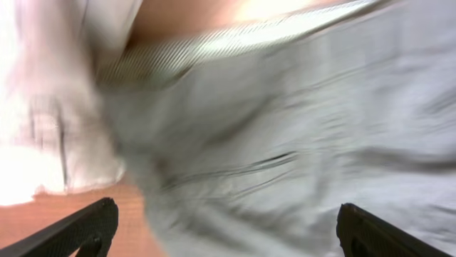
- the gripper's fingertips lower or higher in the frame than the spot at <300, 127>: lower
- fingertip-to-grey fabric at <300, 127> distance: 0.13 meters
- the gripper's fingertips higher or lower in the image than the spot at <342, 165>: lower
